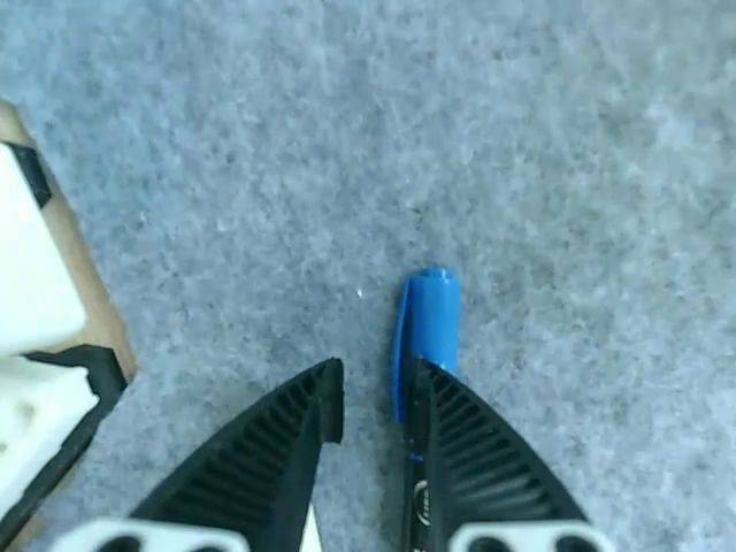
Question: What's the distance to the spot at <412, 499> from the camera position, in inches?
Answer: about 5.0 inches

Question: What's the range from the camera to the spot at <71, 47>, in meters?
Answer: about 0.127 meters

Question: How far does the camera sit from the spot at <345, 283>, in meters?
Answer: about 0.131 meters

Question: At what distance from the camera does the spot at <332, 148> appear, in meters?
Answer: about 0.129 meters

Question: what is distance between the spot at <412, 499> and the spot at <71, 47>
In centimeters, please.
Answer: about 13.9 centimeters

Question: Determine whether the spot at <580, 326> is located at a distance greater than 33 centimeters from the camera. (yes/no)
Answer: no

